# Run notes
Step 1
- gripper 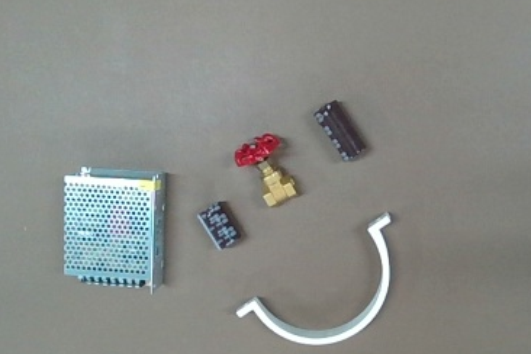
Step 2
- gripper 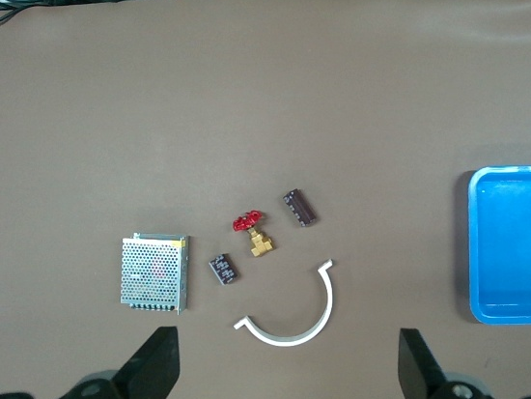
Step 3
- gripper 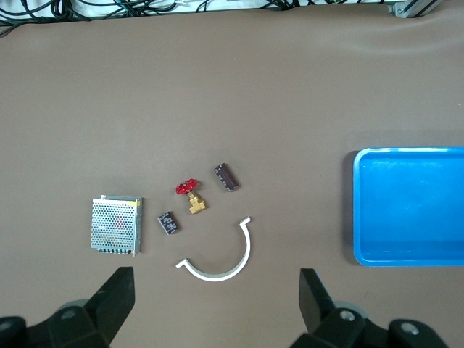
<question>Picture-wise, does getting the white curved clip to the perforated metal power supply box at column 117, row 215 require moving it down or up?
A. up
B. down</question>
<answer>A</answer>
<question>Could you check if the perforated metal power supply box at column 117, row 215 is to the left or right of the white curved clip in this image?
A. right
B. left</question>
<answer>B</answer>
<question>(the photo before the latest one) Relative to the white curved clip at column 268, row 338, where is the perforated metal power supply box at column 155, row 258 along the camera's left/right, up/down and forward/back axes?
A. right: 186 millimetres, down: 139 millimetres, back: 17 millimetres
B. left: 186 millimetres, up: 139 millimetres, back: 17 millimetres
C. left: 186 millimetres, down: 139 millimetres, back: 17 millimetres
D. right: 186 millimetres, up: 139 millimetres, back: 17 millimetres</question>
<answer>B</answer>
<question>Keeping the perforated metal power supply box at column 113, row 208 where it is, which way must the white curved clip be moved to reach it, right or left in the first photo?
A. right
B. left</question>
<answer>B</answer>
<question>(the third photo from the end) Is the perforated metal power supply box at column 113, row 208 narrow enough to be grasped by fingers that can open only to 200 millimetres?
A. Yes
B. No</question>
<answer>A</answer>
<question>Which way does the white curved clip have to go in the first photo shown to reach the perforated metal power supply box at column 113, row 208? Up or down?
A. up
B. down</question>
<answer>A</answer>
